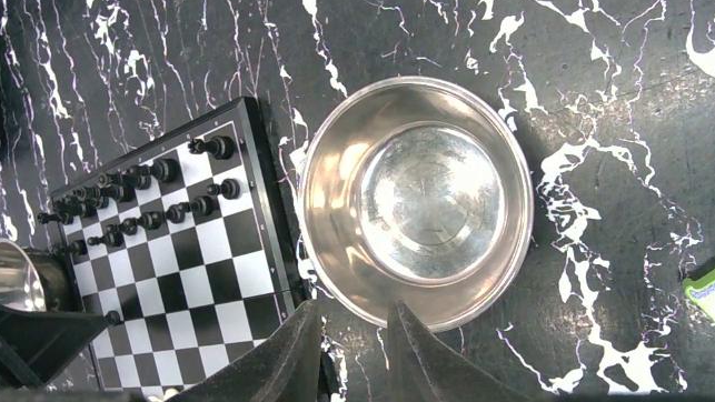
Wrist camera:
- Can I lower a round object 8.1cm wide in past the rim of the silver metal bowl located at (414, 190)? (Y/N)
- Y
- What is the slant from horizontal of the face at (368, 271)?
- 62 deg
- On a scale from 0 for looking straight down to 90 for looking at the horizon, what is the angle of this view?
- 31 deg
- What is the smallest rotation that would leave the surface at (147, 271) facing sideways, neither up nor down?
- 90 deg
